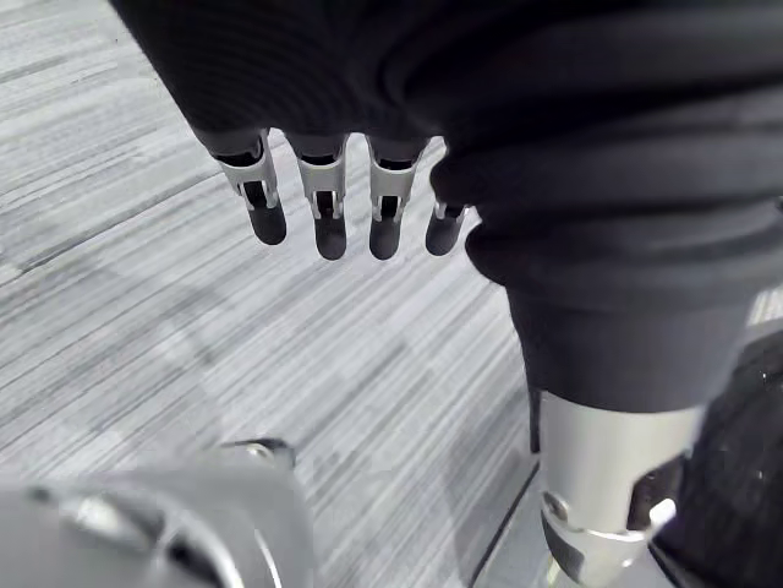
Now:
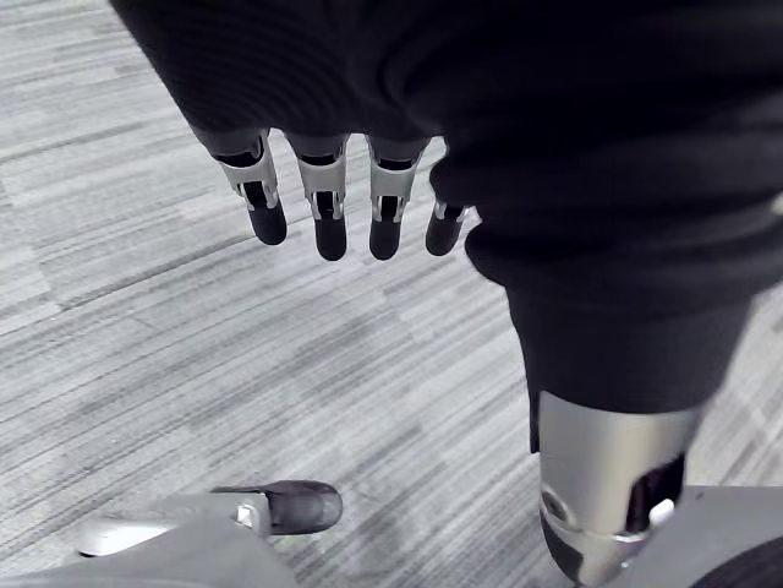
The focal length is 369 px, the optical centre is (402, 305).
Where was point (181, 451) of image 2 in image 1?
[189, 397]
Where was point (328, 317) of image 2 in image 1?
[309, 254]
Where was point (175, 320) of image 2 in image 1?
[150, 271]
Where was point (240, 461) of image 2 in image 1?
[251, 397]
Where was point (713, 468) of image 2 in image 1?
hidden
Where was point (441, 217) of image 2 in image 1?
on the gripper
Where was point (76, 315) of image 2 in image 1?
[39, 276]
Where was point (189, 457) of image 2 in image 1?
[199, 401]
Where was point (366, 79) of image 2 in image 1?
on the gripper
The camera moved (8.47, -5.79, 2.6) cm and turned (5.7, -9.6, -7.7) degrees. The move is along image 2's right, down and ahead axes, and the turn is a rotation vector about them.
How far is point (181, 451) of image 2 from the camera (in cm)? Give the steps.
Same point in image 1: (189, 397)
Lens distortion: small
Without the rotation = (189, 397) rotated by (-5.7, 9.6, 7.7) degrees = (249, 404)
Parallax in x = 249 − 181 = 68 px
Pixels from centre = 249 − 402 = -153 px
Depth = (focal length × move right − pixels from centre × move ahead) ÷ parallax = (369 × 8.47 − (-153) × 2.6) ÷ 68 = (3125.43 − (-397.8)) ÷ 68 = 3523.23 ÷ 68 = 51.8 cm
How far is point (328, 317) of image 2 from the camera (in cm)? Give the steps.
Same point in image 1: (309, 254)
Lens distortion: small
Without the rotation = (309, 254) rotated by (-5.7, 9.6, 7.7) degrees = (378, 284)
Parallax in x = 378 − 328 = 50 px
Pixels from centre = 378 − 402 = -24 px
Depth = (focal length × move right − pixels from centre × move ahead) ÷ parallax = (369 × 8.47 − (-24) × 2.6) ÷ 50 = (3125.43 − (-62.4)) ÷ 50 = 3187.83 ÷ 50 = 63.8 cm
